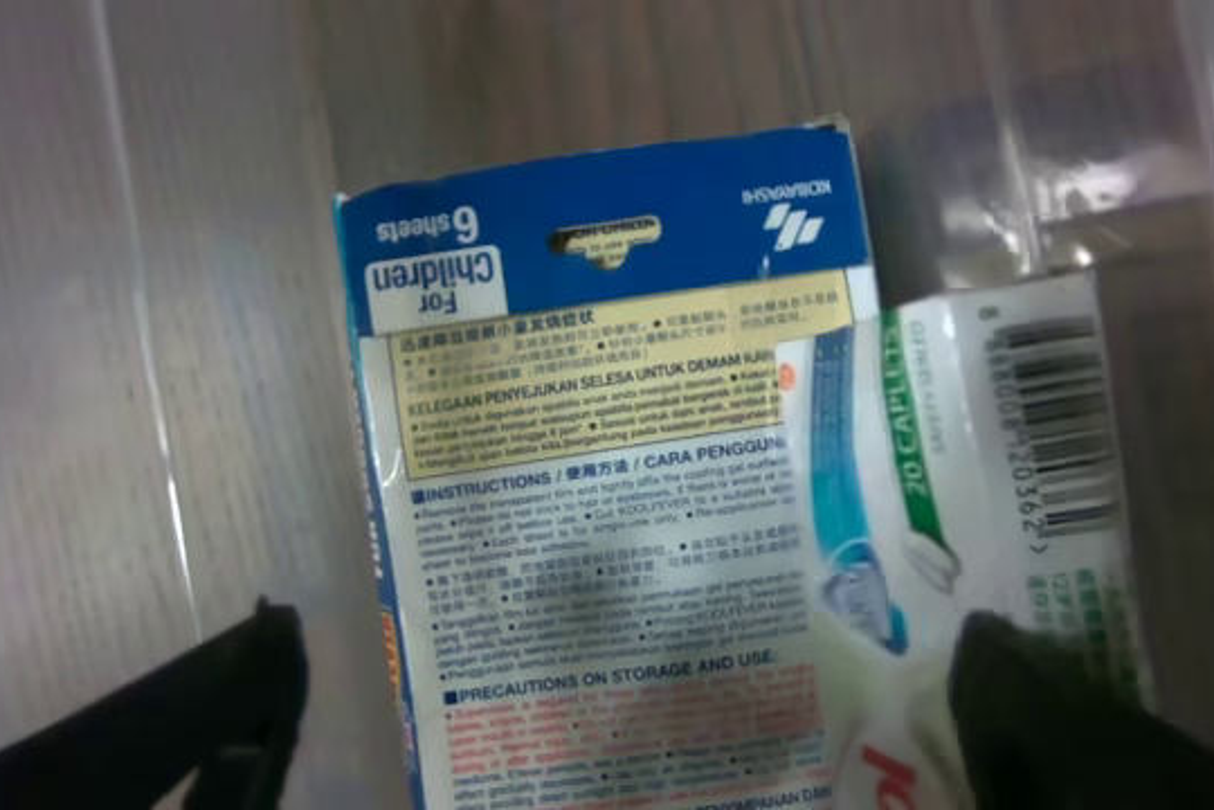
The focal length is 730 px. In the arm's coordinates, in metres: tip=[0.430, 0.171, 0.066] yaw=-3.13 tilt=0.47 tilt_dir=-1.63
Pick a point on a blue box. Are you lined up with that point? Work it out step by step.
Blue box: pixel (592, 496)
Going straight down, the gripper lands at: (619, 597)
Gap right in the picture ≈ -0.006 m
Gap up in the picture ≈ 0.018 m
Picture right, in the arm's axes = (cos(yaw), sin(yaw)) = (cos(-3.13), sin(-3.13)) = (-1.000, -0.012)
Picture up, in the arm's axes = (-sin(yaw), cos(yaw)) = (0.012, -1.000)
Move = gap right × picture right + gap up × picture up = -0.006 × (-1.000, -0.012) + 0.018 × (0.012, -1.000) = (0.006, -0.018) m
Target = tip + move = (0.430, 0.171) + (0.006, -0.018) = (0.436, 0.153) m
Distance to move = √(0.006² + (-0.018)²) = 0.019 m
Lined up (within 0.02 m)? 0.019 < 0.02, so yes
